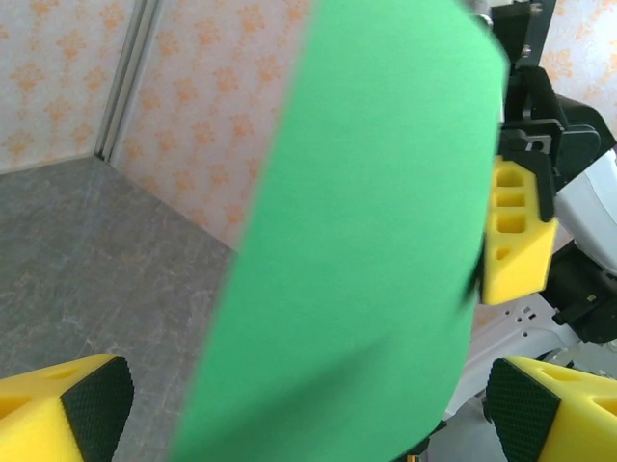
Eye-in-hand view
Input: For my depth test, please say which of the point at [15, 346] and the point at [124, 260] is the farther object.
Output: The point at [124, 260].
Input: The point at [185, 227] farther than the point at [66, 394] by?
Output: About 718 mm.
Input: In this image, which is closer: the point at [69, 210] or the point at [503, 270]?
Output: The point at [503, 270].
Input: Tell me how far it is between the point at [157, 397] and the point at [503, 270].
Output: About 464 mm.
